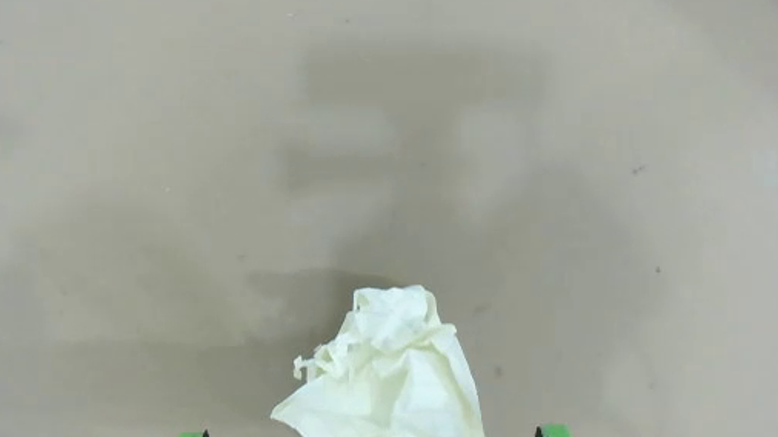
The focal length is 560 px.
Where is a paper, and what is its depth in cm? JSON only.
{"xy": [388, 394], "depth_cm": 16.3}
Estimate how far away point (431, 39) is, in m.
0.17
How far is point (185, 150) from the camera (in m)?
0.18
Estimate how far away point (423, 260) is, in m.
0.19
